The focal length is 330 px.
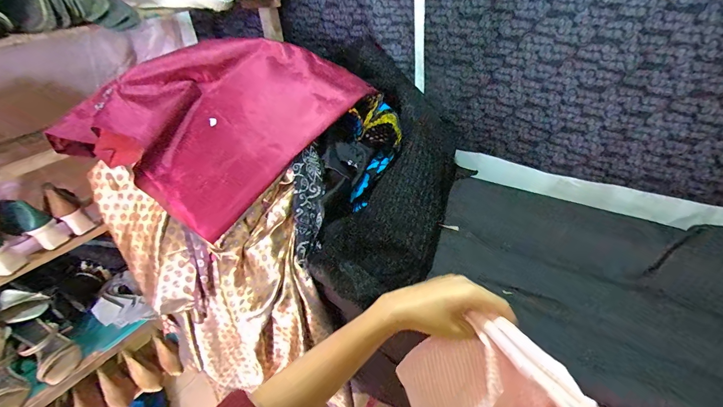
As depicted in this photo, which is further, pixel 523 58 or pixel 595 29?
pixel 523 58

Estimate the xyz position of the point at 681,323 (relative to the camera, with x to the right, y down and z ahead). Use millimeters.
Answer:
(536, 201, 546)

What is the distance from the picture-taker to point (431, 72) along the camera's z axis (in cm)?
98.7

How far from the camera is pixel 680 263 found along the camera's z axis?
0.627 meters

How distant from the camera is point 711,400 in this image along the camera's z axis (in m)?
0.455

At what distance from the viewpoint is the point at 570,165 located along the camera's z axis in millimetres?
904

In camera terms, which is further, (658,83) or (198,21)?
(198,21)

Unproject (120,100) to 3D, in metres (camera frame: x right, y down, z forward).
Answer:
(-0.467, -0.200, 0.631)

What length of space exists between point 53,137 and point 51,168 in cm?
52.2

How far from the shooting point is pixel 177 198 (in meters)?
0.669

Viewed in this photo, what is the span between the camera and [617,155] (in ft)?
2.731

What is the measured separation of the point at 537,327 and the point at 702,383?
0.708 ft

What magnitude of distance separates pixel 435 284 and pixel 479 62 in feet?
2.488

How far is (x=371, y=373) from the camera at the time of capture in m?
1.273

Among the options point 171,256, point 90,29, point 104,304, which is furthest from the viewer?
point 104,304

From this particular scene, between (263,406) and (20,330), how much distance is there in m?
0.885

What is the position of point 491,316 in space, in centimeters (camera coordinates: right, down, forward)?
(13.7, 11.9, 34.5)

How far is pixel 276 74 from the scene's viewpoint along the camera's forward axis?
0.854 metres

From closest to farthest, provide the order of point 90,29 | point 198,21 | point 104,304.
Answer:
point 90,29 → point 104,304 → point 198,21

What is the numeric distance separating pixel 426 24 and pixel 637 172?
676 millimetres

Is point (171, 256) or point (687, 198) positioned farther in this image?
point (687, 198)

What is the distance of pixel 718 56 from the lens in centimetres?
65.7

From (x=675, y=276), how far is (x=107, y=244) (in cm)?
136.1
